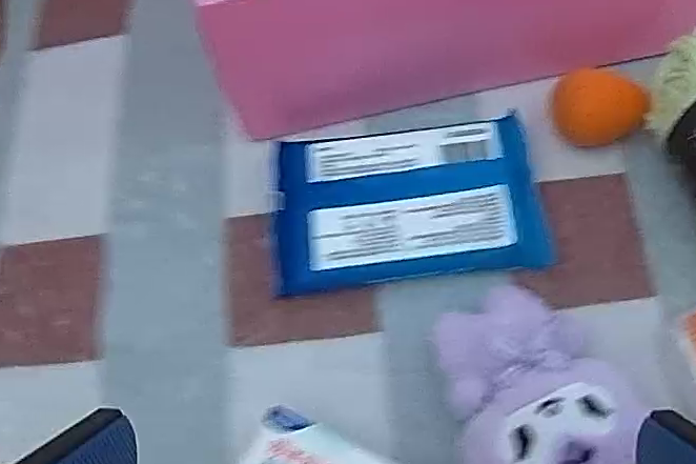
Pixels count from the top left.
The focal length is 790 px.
In a copy of this image mirrored top-to-bottom, is the orange ball to the right or left of the blue wipes pack? Answer in JSON.
Answer:
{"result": "right"}
Does moving the blue wipes pack rightward, as the camera sees it, eat into the gap between it and the purple plush toy? Answer in JSON.
Answer:
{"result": "yes"}
Sorting by position in the frame with the lowest in the image listed first, which of the purple plush toy or the blue wipes pack comes first? Answer in JSON.
Answer:
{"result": "the purple plush toy"}
With 12 o'clock as straight ahead, which is closer to the direction of the open pink box at (476, 6) for a viewer at the camera looking where it looks: 3 o'clock or 9 o'clock? Answer in JSON.
Answer:
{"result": "3 o'clock"}
